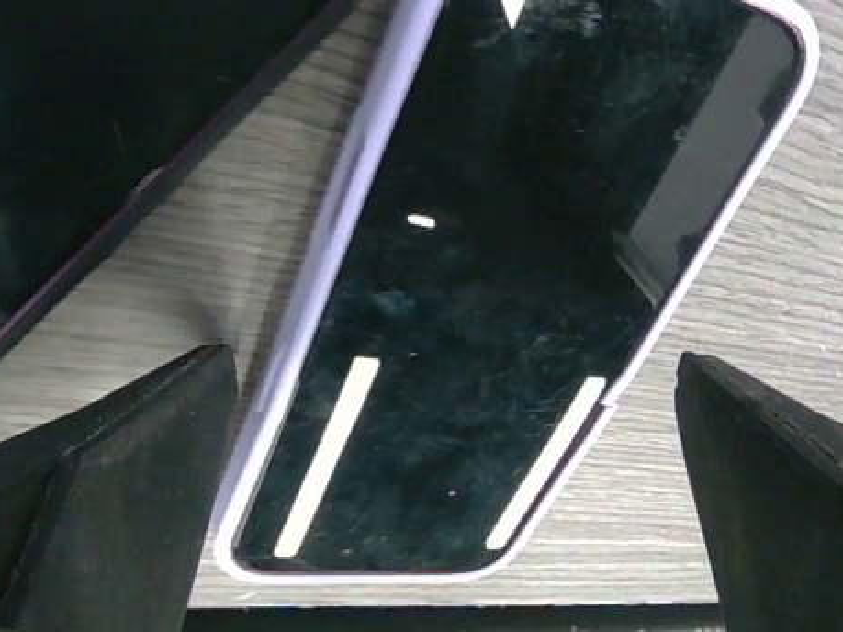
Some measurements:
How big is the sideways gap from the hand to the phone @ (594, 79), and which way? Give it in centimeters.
2.4 cm right
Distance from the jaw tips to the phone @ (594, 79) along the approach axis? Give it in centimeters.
2.6 cm
